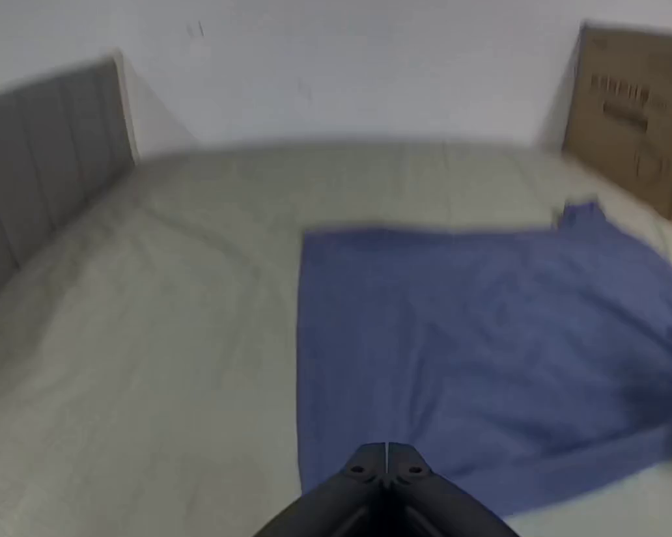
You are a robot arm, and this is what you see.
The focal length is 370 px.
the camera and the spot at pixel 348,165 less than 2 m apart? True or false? true
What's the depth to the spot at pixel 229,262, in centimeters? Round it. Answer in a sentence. The camera is separated from the spot at pixel 229,262 by 54 cm.
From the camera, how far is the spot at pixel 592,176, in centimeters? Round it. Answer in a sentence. The distance from the camera to the spot at pixel 592,176 is 90 cm.
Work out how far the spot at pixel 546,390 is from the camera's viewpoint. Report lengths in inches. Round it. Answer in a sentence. The camera is separated from the spot at pixel 546,390 by 12 in.
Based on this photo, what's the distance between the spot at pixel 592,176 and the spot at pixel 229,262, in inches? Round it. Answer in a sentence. The estimated distance from the spot at pixel 229,262 to the spot at pixel 592,176 is 40 in.
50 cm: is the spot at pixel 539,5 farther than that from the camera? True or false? true
